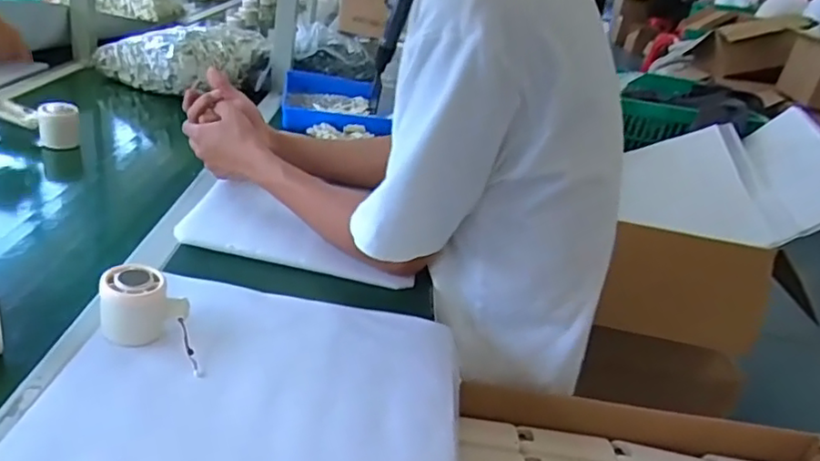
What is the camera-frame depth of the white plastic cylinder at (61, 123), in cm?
93.2
